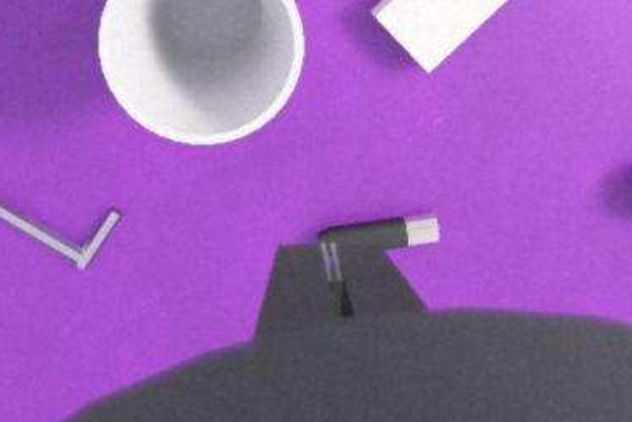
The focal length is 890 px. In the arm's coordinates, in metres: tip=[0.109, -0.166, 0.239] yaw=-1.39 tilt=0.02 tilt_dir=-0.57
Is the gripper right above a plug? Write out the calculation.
Plug: pixel (384, 232)
Going straight down, the gripper lands at: (283, 48)
Gap right in the picture ≈ 0.049 m
Gap up in the picture ≈ -0.098 m
Picture right, in the arm's axes = (cos(yaw), sin(yaw)) = (cos(-1.39), sin(-1.39)) = (0.180, -0.984)
Picture up, in the arm's axes = (-sin(yaw), cos(yaw)) = (0.984, 0.180)
Move = gap right × picture right + gap up × picture up = 0.049 × (0.180, -0.984) + (-0.098) × (0.984, 0.180) = (-0.088, -0.066) m
Goal = tip + move = (0.109, -0.166) + (-0.088, -0.066) = (0.021, -0.232) m
Length of the move = √((-0.088)² + (-0.066)²) = 0.110 m
Lined up (within 0.02 m)? 0.110 ≥ 0.02, so no
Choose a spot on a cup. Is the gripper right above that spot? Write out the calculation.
Cup: pixel (200, 42)
Going straight down, the gripper lands at: (283, 48)
Gap right in the picture ≈ -0.035 m
Gap up in the picture ≈ -0.009 m
Picture right, in the arm's axes = (cos(yaw), sin(yaw)) = (cos(-1.39), sin(-1.39)) = (0.180, -0.984)
Picture up, in the arm's axes = (-sin(yaw), cos(yaw)) = (0.984, 0.180)
Move = gap right × picture right + gap up × picture up = -0.035 × (0.180, -0.984) + (-0.009) × (0.984, 0.180) = (-0.015, 0.033) m
Goal = tip + move = (0.109, -0.166) + (-0.015, 0.033) = (0.094, -0.133) m
Length of the move = √((-0.015)² + 0.033²) = 0.036 m
Lined up (within 0.02 m)? 0.036 ≥ 0.02, so no
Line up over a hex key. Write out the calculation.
Hex key: pixel (29, 222)
Going straight down, the gripper lands at: (283, 48)
Gap right in the picture ≈ -0.117 m
Gap up in the picture ≈ -0.094 m
Picture right, in the arm's axes = (cos(yaw), sin(yaw)) = (cos(-1.39), sin(-1.39)) = (0.180, -0.984)
Picture up, in the arm's axes = (-sin(yaw), cos(yaw)) = (0.984, 0.180)
Move = gap right × picture right + gap up × picture up = -0.117 × (0.180, -0.984) + (-0.094) × (0.984, 0.180) = (-0.114, 0.098) m
Goal = tip + move = (0.109, -0.166) + (-0.114, 0.098) = (-0.005, -0.068) m
Length of the move = √((-0.114)² + 0.098²) = 0.150 m
Lined up before moving (within 0.02 m)? 0.150 ≥ 0.02, so no
